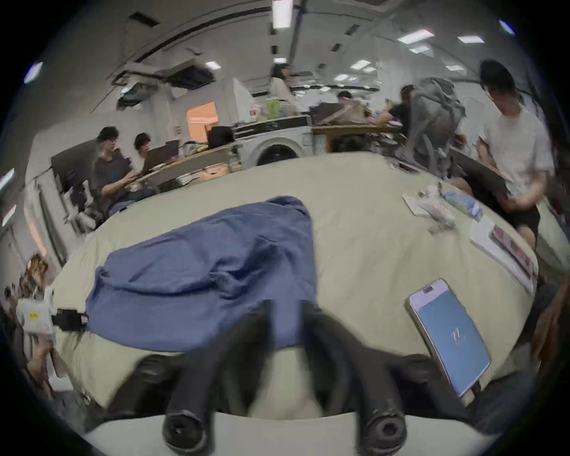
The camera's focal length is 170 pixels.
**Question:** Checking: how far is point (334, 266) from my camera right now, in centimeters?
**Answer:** 23.5 centimeters

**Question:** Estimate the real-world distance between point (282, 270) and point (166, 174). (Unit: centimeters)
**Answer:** 142.1 centimeters

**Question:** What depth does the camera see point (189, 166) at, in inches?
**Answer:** 45.3 inches

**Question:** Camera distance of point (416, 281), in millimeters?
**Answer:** 177 millimeters

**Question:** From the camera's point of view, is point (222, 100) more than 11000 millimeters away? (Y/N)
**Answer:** N

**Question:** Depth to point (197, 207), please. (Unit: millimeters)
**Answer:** 550 millimeters

